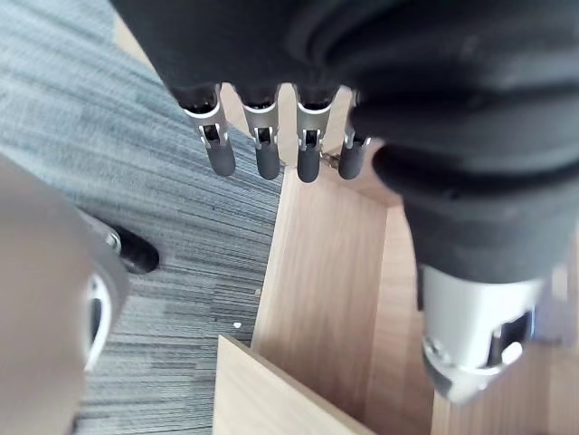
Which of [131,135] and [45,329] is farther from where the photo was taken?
[131,135]

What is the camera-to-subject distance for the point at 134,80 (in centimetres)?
56.3

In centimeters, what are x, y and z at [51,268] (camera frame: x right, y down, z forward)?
(-12.5, 2.2, 13.8)

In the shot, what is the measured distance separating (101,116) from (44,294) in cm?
52.7

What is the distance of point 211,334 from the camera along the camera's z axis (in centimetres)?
61.0

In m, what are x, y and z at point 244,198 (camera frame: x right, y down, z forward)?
(-0.133, -0.066, 0.682)

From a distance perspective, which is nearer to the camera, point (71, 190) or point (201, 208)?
point (71, 190)

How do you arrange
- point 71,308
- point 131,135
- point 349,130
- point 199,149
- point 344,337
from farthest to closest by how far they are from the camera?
1. point 344,337
2. point 199,149
3. point 131,135
4. point 71,308
5. point 349,130

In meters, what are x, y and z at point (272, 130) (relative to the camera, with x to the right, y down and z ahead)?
(-0.014, -0.051, 0.149)

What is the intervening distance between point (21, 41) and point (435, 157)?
0.725 meters

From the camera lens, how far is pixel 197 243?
60.8cm

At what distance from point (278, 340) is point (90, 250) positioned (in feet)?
1.727

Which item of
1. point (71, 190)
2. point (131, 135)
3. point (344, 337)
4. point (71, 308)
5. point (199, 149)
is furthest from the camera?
point (344, 337)

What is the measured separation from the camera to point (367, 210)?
0.814 metres

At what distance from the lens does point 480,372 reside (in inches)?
2.36

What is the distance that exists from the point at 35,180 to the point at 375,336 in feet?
2.622

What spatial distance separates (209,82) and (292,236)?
1.975 feet

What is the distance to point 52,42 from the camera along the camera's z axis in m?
0.492

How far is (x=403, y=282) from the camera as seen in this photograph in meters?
0.762

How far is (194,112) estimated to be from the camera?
0.115 metres

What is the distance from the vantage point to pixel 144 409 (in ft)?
1.727

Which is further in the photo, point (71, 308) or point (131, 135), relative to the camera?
point (131, 135)

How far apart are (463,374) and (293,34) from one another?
0.263ft
